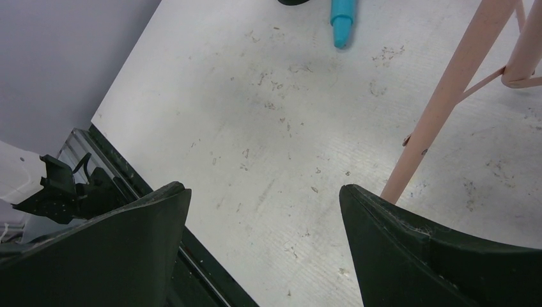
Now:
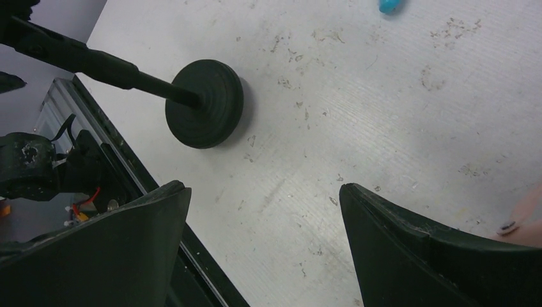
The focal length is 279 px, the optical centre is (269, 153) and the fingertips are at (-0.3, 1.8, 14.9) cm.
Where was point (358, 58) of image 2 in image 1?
[324, 81]
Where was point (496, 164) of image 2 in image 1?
[430, 140]
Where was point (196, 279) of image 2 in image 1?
[200, 283]
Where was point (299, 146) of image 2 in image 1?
[284, 151]
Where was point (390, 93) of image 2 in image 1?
[349, 102]
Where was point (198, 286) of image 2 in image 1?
[202, 289]
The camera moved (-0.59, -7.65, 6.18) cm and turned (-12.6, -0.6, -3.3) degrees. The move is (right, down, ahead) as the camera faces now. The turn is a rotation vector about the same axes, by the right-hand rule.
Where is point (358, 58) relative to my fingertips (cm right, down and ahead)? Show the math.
Same point in image 1: (324, 81)
Lens distortion: small
With the camera's turn undone = (324, 81) rotated by (12.6, 0.6, 3.3) degrees = (338, 14)
Parallax in y = 14 - 58 = -44 px
Pixels from centre = 14 - 153 = -139 px
Depth = (focal length × move down - pixels from centre × move ahead) / parallax = (279 × (-7.65) - (-139) × 6.18) / (-44) = (-2134.35 - (-859.02)) / (-44) = -1275.33 / (-44) = 29.0 cm
Right of the camera ≈ 9.4 cm
Down from the camera ≈ -9.8 cm
Offset = (right, down, depth) - fingertips = (9.4, -9.8, 29.0) - (-0.3, 1.8, 14.9) = (9.7, -11.6, 14.1) cm
If I closed now, would that point be between the fingertips? no
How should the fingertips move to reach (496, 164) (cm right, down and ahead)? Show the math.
Same point in image 1: (430, 140)
Lens distortion: small
With the camera's turn undone = (430, 140) rotated by (12.6, 0.6, 3.3) degrees = (441, 87)
Parallax in y = 87 - 164 = -77 px
Pixels from centre = 87 - 153 = -66 px
Depth = (focal length × move down - pixels from centre × move ahead) / parallax = (279 × (-7.65) - (-66) × 6.18) / (-77) = (-2134.35 - (-407.88)) / (-77) = -1726.47 / (-77) = 22.4 cm
Right of the camera ≈ 18.6 cm
Down from the camera ≈ 0.9 cm
Offset = (right, down, depth) - fingertips = (18.6, 0.9, 22.4) - (-0.3, 1.8, 14.9) = (18.9, -0.9, 7.5) cm
If I closed now, would that point be between the fingertips? no
